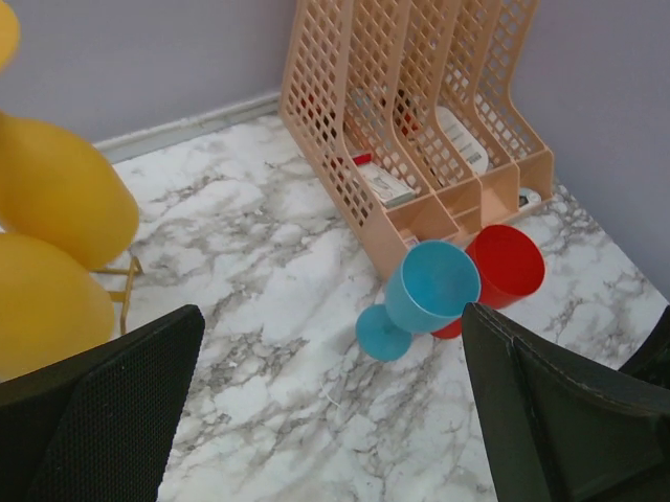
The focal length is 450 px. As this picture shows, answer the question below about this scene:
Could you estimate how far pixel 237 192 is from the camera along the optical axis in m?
0.618

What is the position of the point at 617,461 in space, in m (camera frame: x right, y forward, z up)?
(0.041, 0.063, -0.030)

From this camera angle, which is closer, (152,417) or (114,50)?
(152,417)

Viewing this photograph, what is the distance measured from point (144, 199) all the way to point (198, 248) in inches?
3.76

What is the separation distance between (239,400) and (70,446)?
438 mm

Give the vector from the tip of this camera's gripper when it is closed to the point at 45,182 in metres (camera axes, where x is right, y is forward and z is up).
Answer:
(-0.170, 0.125, 0.061)

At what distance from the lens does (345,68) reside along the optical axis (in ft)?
1.699

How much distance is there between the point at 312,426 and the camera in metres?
0.500

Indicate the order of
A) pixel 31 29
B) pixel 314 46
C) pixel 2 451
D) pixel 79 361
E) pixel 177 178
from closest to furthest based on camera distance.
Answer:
pixel 2 451
pixel 79 361
pixel 31 29
pixel 314 46
pixel 177 178

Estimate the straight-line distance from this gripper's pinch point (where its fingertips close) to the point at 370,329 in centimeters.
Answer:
42.8

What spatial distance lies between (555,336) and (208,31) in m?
0.615

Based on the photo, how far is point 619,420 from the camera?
0.203ft

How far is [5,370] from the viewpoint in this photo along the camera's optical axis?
27.0 cm

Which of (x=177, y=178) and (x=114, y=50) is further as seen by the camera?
(x=177, y=178)

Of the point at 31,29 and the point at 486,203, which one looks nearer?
the point at 31,29

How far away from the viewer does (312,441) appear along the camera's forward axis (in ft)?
1.617

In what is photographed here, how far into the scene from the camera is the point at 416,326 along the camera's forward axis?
0.447m

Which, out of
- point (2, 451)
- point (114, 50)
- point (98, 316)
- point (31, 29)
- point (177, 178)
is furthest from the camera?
point (177, 178)

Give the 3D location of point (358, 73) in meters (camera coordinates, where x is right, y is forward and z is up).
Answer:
(0.032, 0.612, 0.239)

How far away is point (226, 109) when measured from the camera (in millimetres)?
676

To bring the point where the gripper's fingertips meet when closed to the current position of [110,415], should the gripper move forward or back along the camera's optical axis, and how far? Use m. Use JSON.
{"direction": "back", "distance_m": 0.056}

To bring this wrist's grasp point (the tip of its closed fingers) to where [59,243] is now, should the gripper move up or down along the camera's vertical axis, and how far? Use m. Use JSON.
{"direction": "up", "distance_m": 0.026}

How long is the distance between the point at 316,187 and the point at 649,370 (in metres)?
0.458

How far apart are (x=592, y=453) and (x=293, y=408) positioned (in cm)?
46.6

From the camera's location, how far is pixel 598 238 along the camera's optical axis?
2.466 feet

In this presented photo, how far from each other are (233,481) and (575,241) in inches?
24.64

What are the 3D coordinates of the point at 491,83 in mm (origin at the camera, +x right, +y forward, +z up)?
(251, 716, 269)
